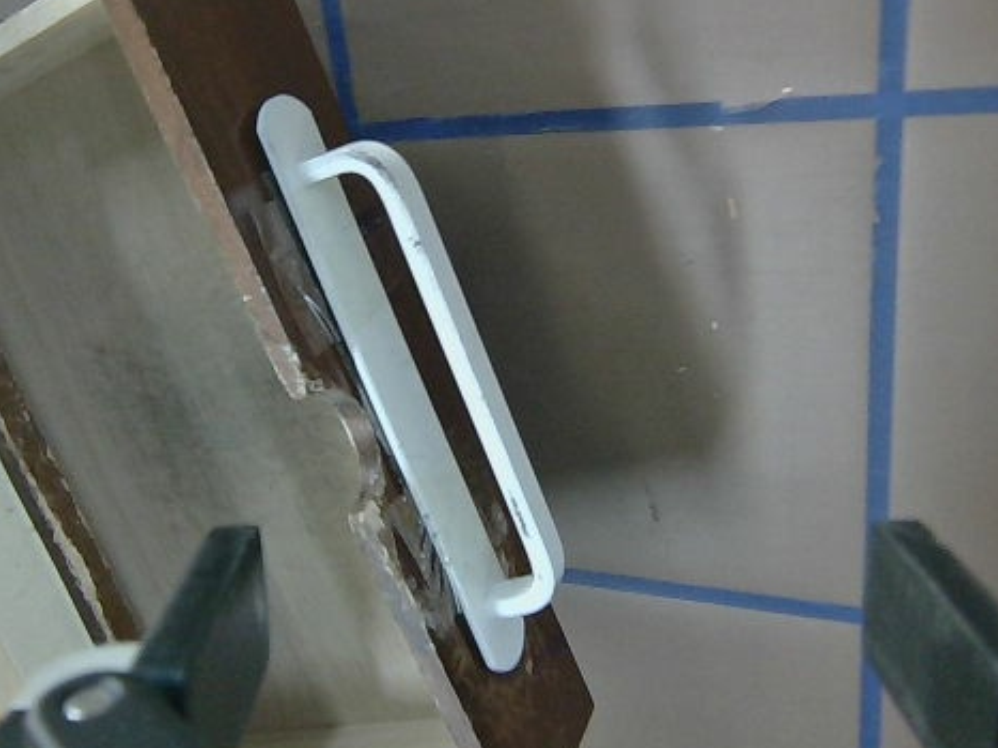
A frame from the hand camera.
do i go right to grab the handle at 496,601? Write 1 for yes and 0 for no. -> 0
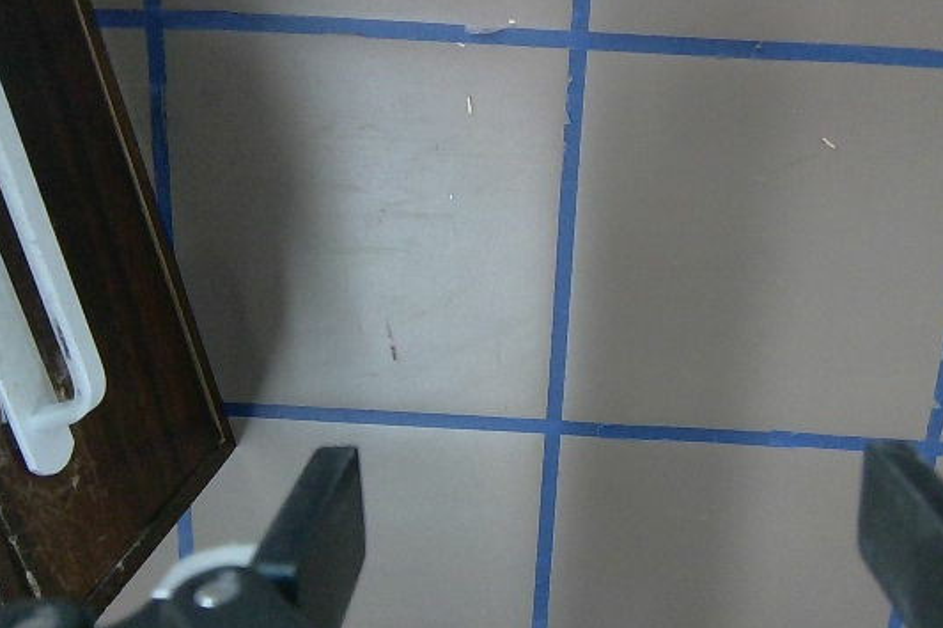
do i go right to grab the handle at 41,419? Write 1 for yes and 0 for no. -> 0
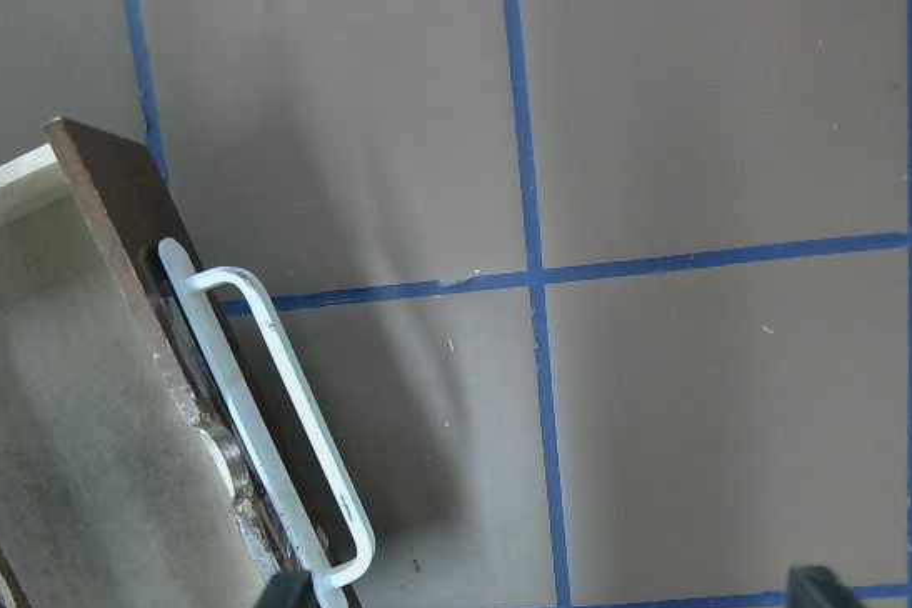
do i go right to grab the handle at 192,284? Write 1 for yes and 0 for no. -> 0
